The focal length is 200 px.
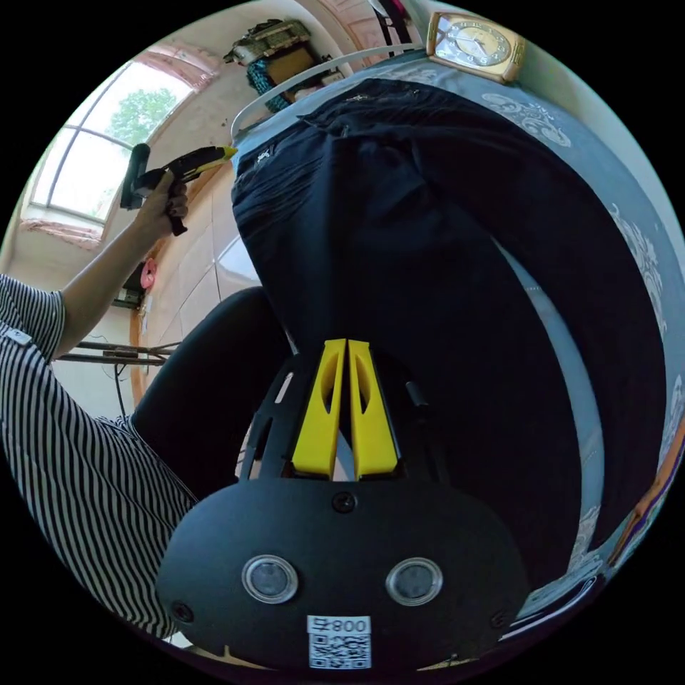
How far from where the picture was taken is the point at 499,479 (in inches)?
9.22

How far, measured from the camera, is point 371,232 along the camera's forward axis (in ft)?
1.058

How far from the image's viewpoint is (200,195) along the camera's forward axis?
229.0cm

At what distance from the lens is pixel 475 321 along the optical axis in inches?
10.05

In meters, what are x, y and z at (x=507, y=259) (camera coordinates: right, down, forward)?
(0.260, -0.144, 0.242)

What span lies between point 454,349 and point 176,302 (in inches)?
122.94

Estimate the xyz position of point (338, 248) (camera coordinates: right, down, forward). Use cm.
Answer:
(-1.5, -18.3, 34.2)

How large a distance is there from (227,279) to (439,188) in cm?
191.2

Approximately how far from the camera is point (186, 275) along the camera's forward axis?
204.3 cm

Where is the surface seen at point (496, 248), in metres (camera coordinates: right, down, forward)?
(0.245, -0.163, 0.247)

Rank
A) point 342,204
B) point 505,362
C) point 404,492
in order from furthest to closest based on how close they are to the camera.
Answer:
1. point 342,204
2. point 505,362
3. point 404,492

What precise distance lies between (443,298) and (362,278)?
0.448 ft

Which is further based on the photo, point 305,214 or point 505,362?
point 305,214

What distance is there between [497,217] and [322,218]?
0.334 metres

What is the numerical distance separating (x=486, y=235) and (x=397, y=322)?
0.220 m

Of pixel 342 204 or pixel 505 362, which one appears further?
pixel 342 204

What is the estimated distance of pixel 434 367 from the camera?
27.2 cm

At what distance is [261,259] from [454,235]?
38.9 cm

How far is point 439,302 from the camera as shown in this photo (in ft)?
0.905

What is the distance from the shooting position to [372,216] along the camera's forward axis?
32.2cm

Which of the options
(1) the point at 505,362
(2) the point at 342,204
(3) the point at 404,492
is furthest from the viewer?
(2) the point at 342,204

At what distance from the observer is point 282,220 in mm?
398

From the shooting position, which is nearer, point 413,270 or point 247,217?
point 413,270
